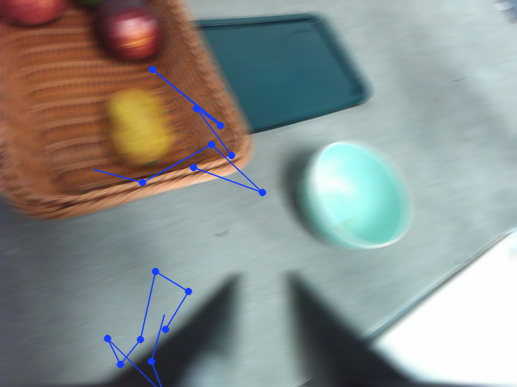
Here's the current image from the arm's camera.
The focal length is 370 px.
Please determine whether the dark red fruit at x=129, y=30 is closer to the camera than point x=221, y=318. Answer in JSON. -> {"result": false}
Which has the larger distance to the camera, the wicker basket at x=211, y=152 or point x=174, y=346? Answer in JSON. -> {"result": "wicker basket at x=211, y=152"}
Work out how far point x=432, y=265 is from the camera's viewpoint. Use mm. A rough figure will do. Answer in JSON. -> {"result_mm": 452}
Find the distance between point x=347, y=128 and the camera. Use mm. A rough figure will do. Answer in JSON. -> {"result_mm": 494}
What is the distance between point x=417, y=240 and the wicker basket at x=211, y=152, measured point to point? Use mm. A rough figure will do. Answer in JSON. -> {"result_mm": 283}
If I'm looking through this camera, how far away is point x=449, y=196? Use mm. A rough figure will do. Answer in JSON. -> {"result_mm": 518}
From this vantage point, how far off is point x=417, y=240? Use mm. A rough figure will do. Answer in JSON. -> {"result_mm": 461}
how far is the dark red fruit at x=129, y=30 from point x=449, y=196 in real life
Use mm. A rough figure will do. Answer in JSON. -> {"result_mm": 452}
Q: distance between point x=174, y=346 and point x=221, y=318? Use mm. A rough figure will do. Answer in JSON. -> {"result_mm": 17}
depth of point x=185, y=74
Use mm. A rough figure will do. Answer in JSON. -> {"result_mm": 372}
